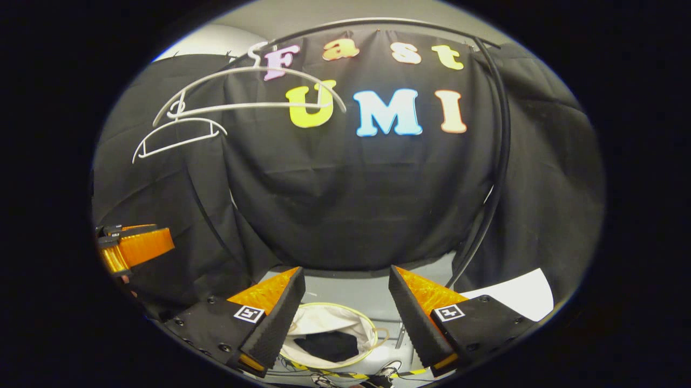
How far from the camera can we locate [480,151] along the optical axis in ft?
2.38

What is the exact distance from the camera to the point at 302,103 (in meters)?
0.77

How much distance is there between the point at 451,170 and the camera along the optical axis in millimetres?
847

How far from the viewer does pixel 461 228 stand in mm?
1060

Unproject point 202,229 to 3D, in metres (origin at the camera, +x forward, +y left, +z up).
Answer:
(0.582, 0.652, -0.146)

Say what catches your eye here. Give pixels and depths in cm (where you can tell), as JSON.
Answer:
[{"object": "dark clothing", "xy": [329, 345]}, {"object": "hamper", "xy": [364, 323]}, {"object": "white sheet", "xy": [512, 294]}, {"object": "grey floor", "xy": [357, 294], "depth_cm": 88.5}]

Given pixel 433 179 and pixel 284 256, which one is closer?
pixel 433 179

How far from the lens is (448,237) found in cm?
110.1

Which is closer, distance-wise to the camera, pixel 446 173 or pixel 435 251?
pixel 446 173

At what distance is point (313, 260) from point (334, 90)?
4.091 feet

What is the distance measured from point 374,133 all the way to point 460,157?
51.5 centimetres

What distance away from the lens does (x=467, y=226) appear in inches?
41.47

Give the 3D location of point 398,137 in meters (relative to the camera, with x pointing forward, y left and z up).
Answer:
(0.815, -0.274, 0.374)

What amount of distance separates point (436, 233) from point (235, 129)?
4.961 ft

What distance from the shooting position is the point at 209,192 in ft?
2.66

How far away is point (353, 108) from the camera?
77.7 cm

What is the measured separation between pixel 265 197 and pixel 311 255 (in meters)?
0.56

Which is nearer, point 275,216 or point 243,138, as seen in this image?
point 243,138
